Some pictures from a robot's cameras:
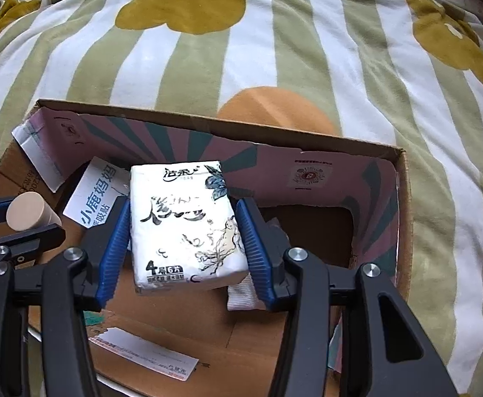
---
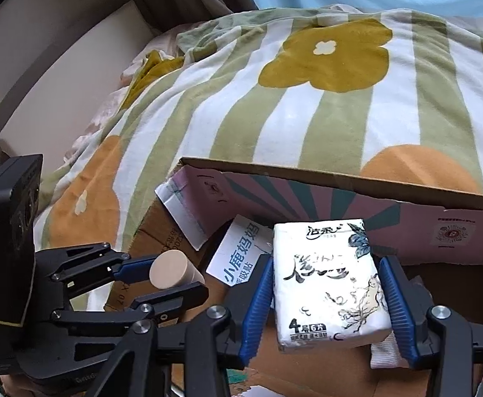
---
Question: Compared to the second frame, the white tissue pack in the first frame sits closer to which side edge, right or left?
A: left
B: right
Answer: A

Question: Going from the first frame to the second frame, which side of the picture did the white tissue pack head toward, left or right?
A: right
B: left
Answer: A

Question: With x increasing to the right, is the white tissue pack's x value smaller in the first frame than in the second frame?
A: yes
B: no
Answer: A

